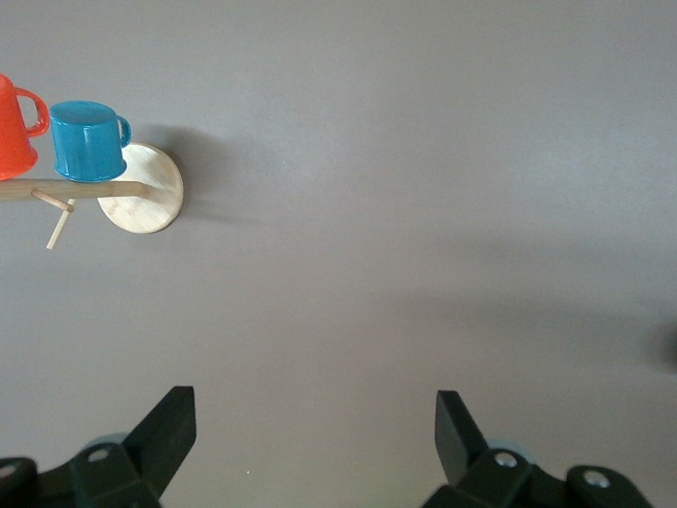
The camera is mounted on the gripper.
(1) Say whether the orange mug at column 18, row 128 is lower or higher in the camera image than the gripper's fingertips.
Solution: Higher.
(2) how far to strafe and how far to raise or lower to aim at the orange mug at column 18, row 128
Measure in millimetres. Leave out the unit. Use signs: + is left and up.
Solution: [+263, +155]
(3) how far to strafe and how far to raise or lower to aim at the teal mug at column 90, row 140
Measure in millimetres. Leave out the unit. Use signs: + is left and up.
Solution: [+265, +166]
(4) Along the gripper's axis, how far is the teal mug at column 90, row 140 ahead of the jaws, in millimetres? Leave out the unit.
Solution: 295
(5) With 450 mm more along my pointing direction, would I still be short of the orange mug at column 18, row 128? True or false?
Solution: False.
